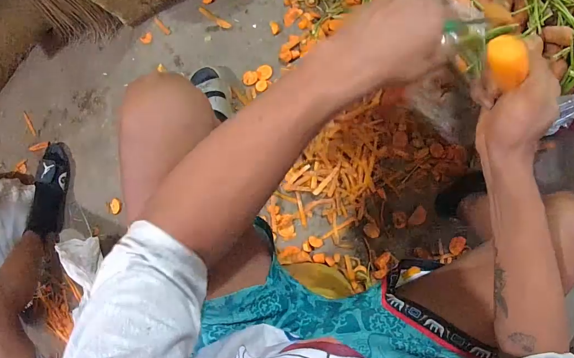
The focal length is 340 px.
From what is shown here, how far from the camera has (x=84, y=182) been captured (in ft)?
2.857

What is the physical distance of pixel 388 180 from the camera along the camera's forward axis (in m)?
0.810

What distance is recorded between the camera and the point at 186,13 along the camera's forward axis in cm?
83.5

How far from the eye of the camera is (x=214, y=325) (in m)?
0.365

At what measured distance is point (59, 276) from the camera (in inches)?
35.41

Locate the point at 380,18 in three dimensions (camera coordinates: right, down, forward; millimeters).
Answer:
(69, -135, 250)

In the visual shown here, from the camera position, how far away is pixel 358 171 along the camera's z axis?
0.807m

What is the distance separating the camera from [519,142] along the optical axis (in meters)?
0.228

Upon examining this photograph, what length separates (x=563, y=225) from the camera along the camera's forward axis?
0.280 metres

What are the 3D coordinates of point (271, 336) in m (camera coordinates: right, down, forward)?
(-0.022, 0.177, 0.358)

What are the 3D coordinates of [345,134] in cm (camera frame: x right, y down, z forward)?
(13.5, -10.5, 79.3)

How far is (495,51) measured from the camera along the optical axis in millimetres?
218
